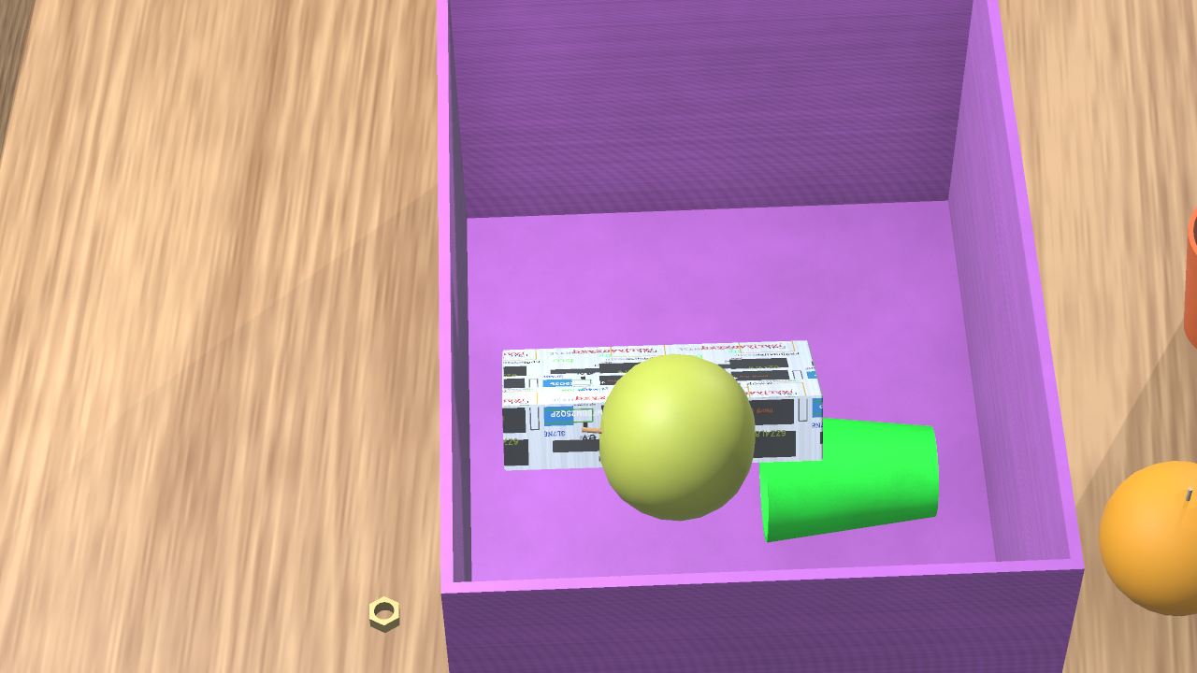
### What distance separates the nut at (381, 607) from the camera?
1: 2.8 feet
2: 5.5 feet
2

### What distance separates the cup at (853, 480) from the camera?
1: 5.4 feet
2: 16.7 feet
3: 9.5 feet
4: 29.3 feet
1

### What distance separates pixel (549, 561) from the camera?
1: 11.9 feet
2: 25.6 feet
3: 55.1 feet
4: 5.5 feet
4

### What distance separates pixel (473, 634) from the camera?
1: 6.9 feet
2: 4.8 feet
2

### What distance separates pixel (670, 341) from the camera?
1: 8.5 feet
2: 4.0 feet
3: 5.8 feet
3

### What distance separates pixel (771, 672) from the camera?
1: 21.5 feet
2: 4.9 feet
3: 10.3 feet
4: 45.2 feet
2

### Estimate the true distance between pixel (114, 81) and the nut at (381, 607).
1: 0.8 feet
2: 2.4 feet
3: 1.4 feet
3

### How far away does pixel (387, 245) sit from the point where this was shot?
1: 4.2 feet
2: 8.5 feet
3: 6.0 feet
3

